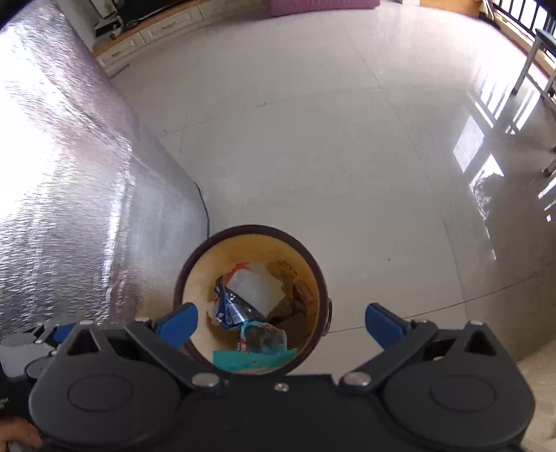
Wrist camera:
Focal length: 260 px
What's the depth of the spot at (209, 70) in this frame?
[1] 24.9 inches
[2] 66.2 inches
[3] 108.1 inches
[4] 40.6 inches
[4] 40.6 inches
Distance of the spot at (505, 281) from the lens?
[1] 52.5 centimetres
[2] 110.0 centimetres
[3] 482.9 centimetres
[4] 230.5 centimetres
[1] 52.5 centimetres
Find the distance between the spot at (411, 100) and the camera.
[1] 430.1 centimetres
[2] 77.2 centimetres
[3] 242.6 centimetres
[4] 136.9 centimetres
[2] 77.2 centimetres
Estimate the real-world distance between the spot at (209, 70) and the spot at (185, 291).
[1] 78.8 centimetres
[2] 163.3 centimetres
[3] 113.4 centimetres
[3] 113.4 centimetres
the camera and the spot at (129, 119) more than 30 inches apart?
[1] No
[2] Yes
[1] No
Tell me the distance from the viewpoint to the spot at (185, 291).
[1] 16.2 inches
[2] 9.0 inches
[1] 16.2 inches
